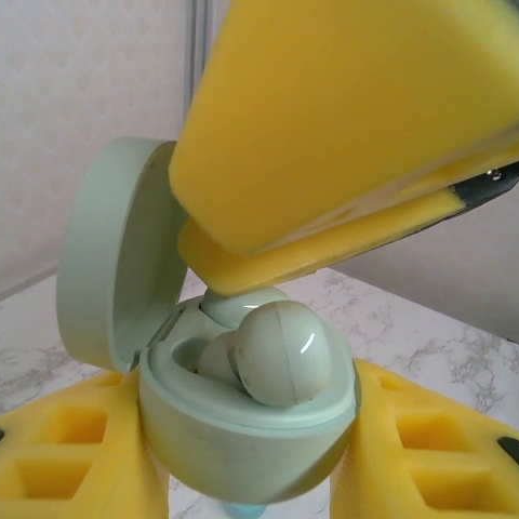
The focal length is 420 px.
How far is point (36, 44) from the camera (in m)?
0.53
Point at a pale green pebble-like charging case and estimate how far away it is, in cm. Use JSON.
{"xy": [239, 449], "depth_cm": 6.7}
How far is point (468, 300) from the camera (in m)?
0.70
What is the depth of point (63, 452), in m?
0.06
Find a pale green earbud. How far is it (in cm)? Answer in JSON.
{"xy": [277, 357], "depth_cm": 6.6}
